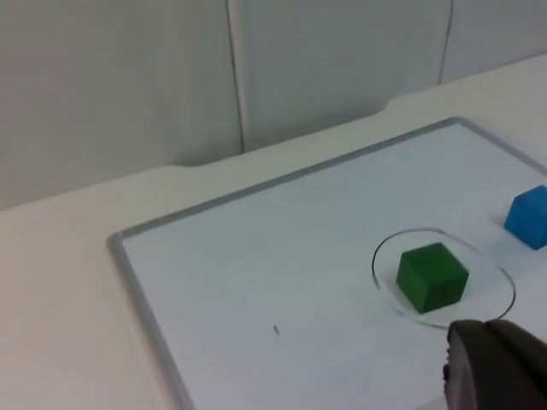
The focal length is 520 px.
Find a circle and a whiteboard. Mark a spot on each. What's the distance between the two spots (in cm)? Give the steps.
Circle: pixel (489, 298), depth ≈ 57.5 cm
Whiteboard: pixel (267, 315), depth ≈ 56.5 cm
Gap across the image ≈ 24.2 cm
Depth gap = 57.5 − 56.5 = 1.0 cm
Total distance = √(gap across the image² + depth gap²) = √(24.2² + 1.0²) = 24.2 cm
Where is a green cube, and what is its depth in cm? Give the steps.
Pixel: (432, 278)
Edges: (399, 287), (463, 266)
Apparent size = √((463 − 399)² + (287 − 266)²) = 67 px
Real size ≈ 7.4 cm
Depth = focal length × real size / apparent size = 520 × 7.4 / 67 = 57.4 cm
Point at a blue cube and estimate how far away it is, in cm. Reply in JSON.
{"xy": [526, 218], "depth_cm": 62.6}
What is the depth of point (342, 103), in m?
0.916
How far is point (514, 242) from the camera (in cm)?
64.3
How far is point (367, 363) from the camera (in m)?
0.515
